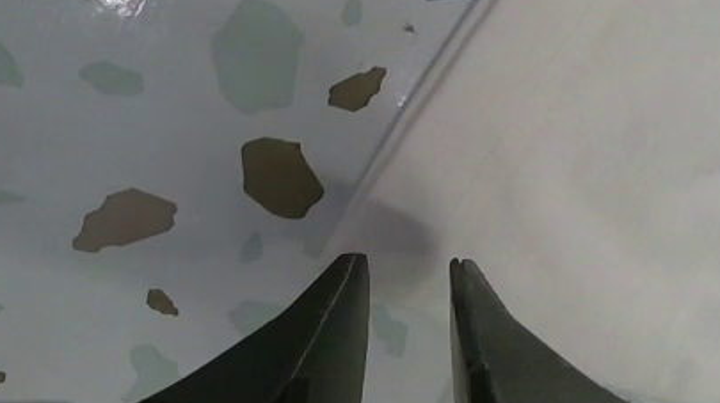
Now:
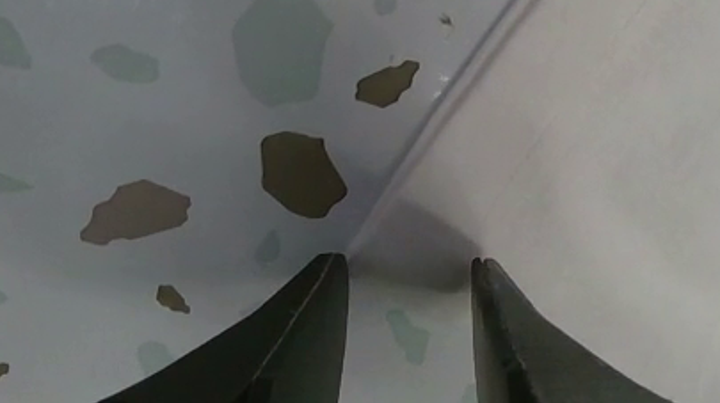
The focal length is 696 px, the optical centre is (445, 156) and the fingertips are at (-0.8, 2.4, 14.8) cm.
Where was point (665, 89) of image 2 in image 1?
[615, 85]
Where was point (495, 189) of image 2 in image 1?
[461, 185]
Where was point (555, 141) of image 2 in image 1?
[515, 137]
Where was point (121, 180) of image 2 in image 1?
[110, 189]
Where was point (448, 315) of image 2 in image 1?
[425, 307]
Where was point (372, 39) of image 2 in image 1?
[341, 49]
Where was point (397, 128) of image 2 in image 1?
[368, 131]
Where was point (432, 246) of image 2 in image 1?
[405, 241]
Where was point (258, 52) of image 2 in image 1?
[236, 64]
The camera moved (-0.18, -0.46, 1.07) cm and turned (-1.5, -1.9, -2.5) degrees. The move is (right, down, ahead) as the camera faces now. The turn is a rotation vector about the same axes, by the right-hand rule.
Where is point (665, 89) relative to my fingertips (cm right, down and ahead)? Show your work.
Same point in image 1: (615, 85)
Lens distortion: small, but the point shifts too little to triangulate reliably
Depth ≈ 14.9 cm
Right of the camera = (x - centre x) · depth / focal length = (665 - 445) · 14.9 / 696 = 4.7 cm
Down from the camera = (y - centre y) · depth / focal length = (89 - 156) · 14.9 / 696 = -1.4 cm
From the fingertips = (right, down, depth) - fingertips = (4.7, -1.4, 14.9) - (-0.8, 2.4, 14.8) = (5.5, -3.8, 0.1) cm
Would the fingertips close on that exact spot? no
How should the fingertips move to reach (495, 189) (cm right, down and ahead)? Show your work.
Same point in image 1: (461, 185)
Lens distortion: small
With the camera's turn undone = (461, 185) rotated by (1.5, 1.9, 2.5) degrees = (483, 168)
Shift in y = 168 - 189 = -21 px
Pixels from centre = 168 - 156 = 12 px
Depth = (focal length · move down - pixels from centre · move ahead) / shift = (696 · (-0.46) - 12 · 1.07) / (-21) = (-320.16 - 12.84) / (-21) = -333 / (-21) = 15.9 cm
Right of the camera = (x - centre x) · depth / focal length = (495 - 445) · 15.9 / 696 = 1.1 cm
Down from the camera = (y - centre y) · depth / focal length = (189 - 156) · 15.9 / 696 = 0.8 cm
From the fingertips = (right, down, depth) - fingertips = (1.1, 0.8, 15.9) - (-0.8, 2.4, 14.8) = (1.9, -1.6, 1.1) cm
Would the fingertips close on that exact spot? no
